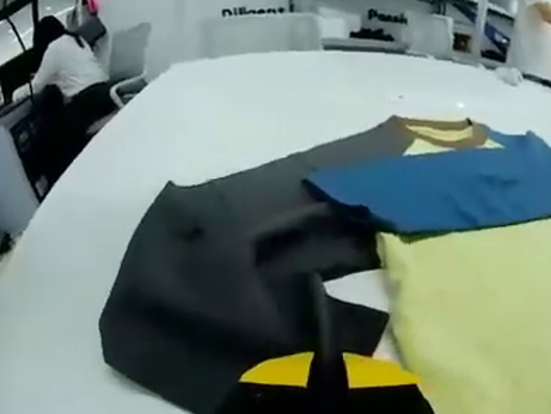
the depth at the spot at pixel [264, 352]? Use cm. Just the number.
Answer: 12.0
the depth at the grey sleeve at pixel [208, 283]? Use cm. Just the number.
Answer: 14.7
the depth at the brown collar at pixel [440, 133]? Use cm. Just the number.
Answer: 30.5
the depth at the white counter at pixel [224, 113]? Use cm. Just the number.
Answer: 38.8
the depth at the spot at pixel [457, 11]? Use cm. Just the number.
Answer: 217.0
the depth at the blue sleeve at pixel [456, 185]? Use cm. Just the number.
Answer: 21.2
